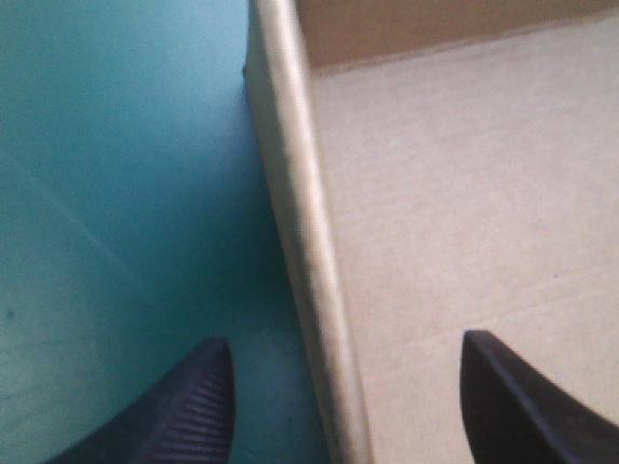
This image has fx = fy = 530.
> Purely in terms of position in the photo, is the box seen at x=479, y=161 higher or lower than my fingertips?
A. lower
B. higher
B.
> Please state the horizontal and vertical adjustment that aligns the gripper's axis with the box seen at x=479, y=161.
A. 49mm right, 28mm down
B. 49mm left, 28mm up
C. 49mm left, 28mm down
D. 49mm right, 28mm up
D.
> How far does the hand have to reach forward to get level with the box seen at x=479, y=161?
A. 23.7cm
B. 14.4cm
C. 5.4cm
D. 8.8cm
D.
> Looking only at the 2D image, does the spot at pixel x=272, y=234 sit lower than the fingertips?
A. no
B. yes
A.
